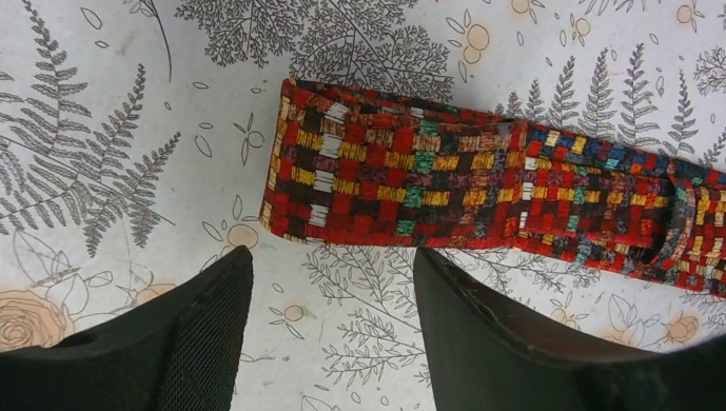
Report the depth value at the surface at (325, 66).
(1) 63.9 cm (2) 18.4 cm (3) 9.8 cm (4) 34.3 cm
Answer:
2
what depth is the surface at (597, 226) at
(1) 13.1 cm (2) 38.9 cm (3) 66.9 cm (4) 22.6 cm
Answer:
4
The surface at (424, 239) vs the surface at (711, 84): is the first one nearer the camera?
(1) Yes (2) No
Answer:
1
